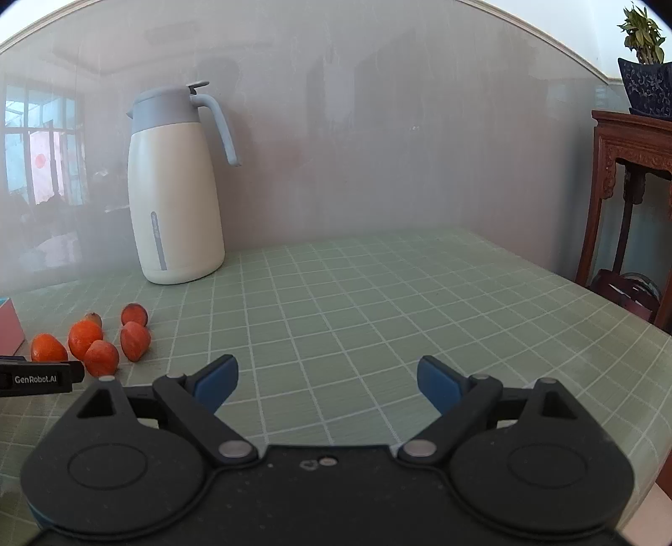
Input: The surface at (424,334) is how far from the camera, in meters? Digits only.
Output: 0.266
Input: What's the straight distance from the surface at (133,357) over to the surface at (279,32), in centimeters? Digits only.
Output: 52.0
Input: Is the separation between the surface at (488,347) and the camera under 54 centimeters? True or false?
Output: True.
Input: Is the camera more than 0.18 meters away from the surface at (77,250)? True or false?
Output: True.
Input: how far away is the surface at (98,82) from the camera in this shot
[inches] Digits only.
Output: 13.3
